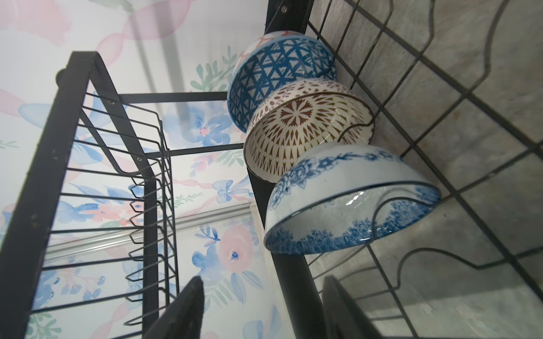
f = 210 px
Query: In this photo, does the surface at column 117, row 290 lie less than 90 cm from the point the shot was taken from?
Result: yes
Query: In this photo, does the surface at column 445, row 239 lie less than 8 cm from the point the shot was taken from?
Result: no
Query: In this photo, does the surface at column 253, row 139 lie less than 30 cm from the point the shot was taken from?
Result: yes
